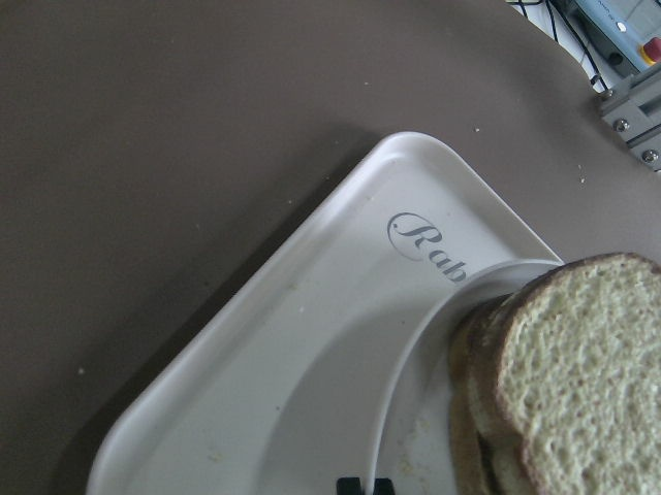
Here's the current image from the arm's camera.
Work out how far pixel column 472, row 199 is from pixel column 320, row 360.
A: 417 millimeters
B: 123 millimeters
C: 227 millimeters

B

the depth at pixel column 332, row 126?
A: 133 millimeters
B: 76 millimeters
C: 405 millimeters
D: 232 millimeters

D

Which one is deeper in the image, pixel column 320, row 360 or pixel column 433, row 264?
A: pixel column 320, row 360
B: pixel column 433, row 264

B

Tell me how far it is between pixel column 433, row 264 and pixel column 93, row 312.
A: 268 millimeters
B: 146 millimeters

B

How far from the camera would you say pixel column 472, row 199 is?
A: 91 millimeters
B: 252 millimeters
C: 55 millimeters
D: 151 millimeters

B

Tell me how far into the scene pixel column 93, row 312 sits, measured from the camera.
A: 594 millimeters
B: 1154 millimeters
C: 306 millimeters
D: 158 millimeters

D

